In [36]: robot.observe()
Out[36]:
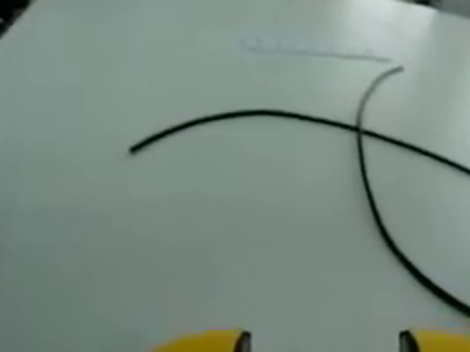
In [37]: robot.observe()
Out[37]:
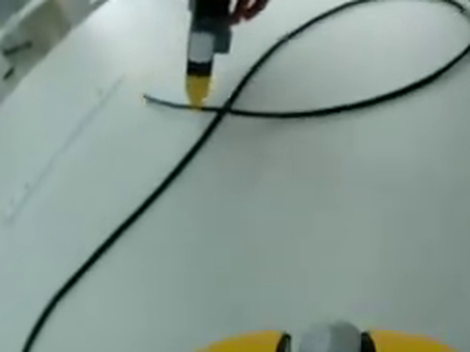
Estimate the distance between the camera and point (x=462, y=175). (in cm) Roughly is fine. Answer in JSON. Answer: {"estimate_cm": 24}
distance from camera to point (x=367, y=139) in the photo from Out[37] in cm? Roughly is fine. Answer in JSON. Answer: {"estimate_cm": 31}
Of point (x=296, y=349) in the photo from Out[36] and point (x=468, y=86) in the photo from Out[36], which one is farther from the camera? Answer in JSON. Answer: {"estimate": "point (x=468, y=86) in the photo from Out[36]"}
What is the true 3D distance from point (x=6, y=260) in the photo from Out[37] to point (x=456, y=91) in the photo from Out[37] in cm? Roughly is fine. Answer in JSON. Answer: {"estimate_cm": 56}
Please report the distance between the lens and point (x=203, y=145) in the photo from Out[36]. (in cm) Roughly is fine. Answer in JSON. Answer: {"estimate_cm": 42}
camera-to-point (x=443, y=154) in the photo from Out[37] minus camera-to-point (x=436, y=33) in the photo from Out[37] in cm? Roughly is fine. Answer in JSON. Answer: {"estimate_cm": -10}
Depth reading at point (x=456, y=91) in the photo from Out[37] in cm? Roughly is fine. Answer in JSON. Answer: {"estimate_cm": 30}
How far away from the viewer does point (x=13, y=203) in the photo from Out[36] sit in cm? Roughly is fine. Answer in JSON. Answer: {"estimate_cm": 32}
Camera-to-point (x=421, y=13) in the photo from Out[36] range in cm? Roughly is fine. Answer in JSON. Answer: {"estimate_cm": 120}
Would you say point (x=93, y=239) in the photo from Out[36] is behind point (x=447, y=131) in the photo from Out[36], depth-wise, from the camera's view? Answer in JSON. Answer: {"estimate": false}
